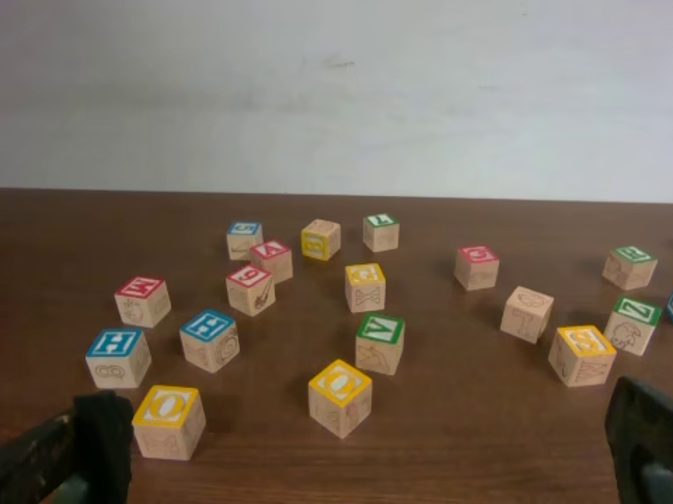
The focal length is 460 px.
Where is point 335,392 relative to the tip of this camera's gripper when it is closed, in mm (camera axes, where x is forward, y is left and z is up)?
(191, 3, -55)

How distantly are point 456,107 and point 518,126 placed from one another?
0.278ft

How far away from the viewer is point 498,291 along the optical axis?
42.9cm

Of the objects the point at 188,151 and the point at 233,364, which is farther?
the point at 188,151

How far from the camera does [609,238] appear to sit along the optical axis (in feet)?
1.700

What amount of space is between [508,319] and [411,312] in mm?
82

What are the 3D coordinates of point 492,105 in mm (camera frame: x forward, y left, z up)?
(564, -197, 184)

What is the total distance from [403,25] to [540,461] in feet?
1.546

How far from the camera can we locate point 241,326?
1.290 ft

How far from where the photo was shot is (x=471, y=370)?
341 mm

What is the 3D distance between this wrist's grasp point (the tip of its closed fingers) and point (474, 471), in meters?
0.213

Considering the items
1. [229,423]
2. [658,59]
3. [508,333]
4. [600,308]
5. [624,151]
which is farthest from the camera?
[624,151]

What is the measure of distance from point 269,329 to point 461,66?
390 millimetres

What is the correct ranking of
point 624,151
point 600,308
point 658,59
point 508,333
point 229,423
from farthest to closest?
point 624,151, point 658,59, point 600,308, point 508,333, point 229,423

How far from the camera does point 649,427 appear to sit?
7.3 centimetres

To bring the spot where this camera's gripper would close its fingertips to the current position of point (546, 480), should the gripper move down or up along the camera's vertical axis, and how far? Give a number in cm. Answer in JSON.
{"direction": "down", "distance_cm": 10.1}

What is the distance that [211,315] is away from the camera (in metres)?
0.358

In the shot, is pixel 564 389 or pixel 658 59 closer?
pixel 564 389

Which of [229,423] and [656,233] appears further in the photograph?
[656,233]

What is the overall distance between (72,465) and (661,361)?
1.328 feet

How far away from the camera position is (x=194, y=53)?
56.3 centimetres

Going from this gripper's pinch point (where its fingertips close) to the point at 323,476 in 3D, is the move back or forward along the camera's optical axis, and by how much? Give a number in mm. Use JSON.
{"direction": "forward", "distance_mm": 172}

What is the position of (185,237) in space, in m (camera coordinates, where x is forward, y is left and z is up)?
(0.537, 0.175, 0.017)

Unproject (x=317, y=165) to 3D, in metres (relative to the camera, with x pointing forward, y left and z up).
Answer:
(0.622, 0.025, 0.117)

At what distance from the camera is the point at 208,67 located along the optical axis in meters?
0.570

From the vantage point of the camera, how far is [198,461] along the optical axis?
11.01 inches
